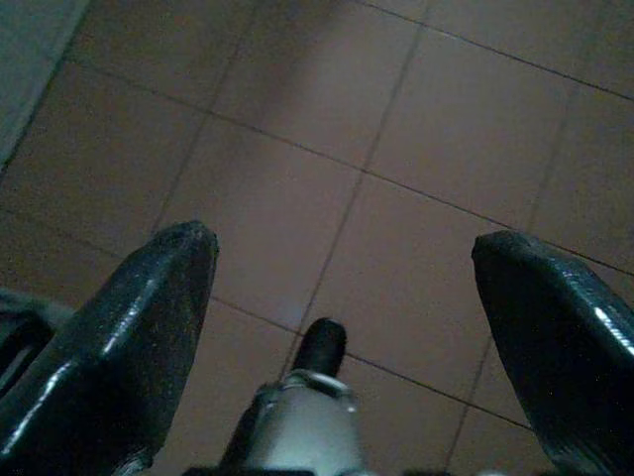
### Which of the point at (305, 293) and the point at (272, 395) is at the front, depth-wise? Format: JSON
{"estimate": "point at (272, 395)"}

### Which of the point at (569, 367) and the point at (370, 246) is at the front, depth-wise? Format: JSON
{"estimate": "point at (569, 367)"}

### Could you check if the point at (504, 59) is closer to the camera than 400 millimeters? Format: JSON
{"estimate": false}

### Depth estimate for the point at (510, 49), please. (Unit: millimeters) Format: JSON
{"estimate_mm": 730}

